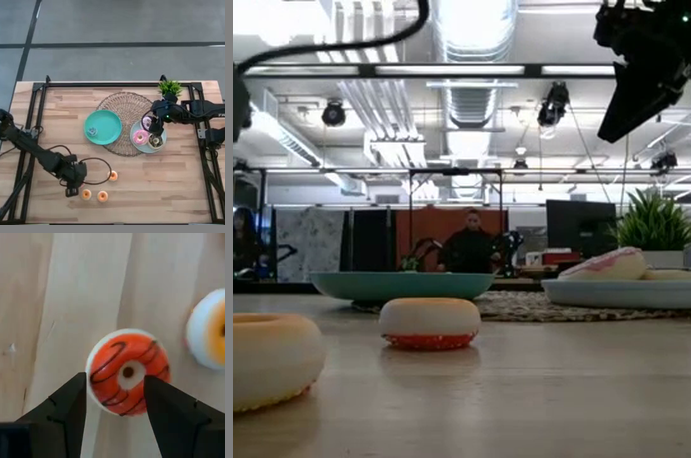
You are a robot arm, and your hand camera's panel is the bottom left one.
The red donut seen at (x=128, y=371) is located 1.2cm from the end effector's fingertips.
